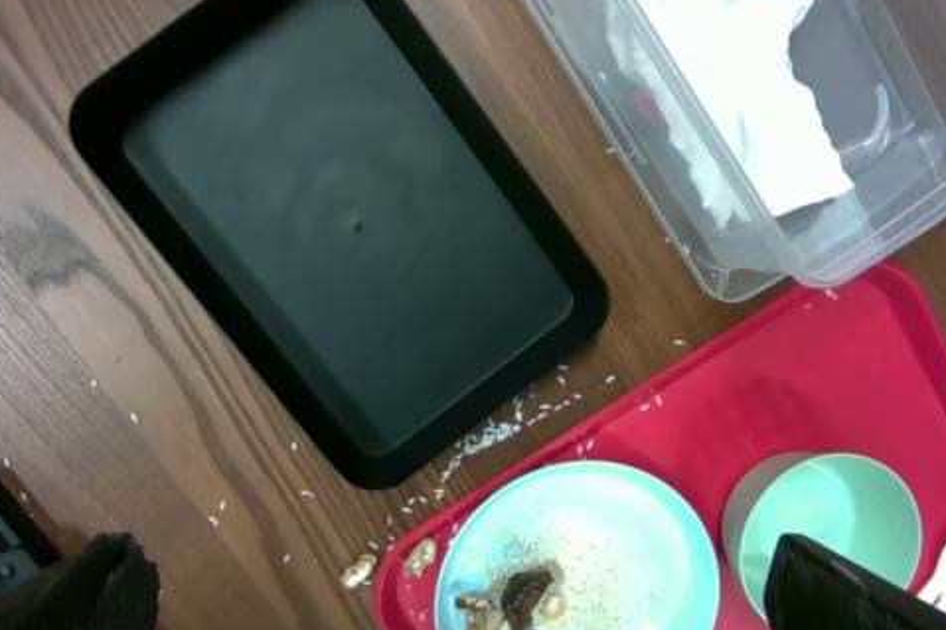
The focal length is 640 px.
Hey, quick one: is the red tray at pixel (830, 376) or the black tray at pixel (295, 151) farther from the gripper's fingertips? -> red tray
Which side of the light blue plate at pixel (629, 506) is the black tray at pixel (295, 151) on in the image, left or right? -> left
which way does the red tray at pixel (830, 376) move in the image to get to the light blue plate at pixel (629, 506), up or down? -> down
